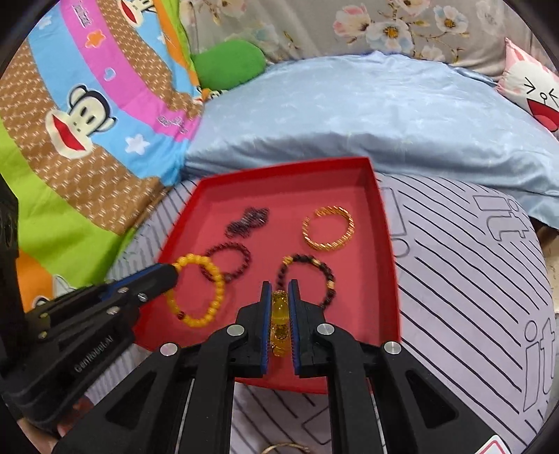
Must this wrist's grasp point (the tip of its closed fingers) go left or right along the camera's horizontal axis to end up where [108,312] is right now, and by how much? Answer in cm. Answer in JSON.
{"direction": "left", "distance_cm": 7.9}

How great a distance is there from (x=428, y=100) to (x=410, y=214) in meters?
0.364

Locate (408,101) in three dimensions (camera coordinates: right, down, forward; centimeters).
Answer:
(28.2, -29.4, 34.7)

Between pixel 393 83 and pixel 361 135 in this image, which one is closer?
pixel 361 135

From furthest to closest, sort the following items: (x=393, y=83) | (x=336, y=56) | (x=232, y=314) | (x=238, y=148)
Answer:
(x=336, y=56)
(x=393, y=83)
(x=238, y=148)
(x=232, y=314)

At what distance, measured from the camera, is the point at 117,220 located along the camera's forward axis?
0.330 meters

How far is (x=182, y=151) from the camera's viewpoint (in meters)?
0.428

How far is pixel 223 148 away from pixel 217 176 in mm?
137

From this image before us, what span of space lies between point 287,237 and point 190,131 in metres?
0.417

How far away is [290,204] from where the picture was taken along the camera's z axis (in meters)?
0.283

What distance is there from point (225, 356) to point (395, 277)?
0.417ft

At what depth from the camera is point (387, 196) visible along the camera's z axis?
24.8 cm

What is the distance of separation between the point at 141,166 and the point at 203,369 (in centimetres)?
49.7

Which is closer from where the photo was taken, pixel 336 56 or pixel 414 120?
pixel 414 120

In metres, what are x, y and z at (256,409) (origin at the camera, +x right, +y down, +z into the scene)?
(-0.021, 0.153, 0.144)

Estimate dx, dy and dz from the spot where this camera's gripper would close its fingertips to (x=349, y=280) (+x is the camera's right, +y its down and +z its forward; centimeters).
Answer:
(6.6, 0.8, 6.9)

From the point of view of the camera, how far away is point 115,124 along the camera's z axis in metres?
0.357

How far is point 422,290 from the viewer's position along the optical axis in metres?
0.169

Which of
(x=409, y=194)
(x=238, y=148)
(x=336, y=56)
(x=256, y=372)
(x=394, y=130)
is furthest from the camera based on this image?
(x=336, y=56)

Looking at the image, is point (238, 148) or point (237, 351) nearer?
point (237, 351)

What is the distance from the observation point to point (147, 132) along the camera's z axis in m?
0.420

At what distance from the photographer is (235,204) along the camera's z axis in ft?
1.033

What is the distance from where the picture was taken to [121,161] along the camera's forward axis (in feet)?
1.190

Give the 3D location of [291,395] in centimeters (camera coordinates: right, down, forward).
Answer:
(0.9, 13.5, 14.6)

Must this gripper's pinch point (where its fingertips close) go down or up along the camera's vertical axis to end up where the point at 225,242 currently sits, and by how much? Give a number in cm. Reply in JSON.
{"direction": "up", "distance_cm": 2.7}

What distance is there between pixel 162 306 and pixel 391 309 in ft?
0.773

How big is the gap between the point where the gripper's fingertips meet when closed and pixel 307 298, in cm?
7.8
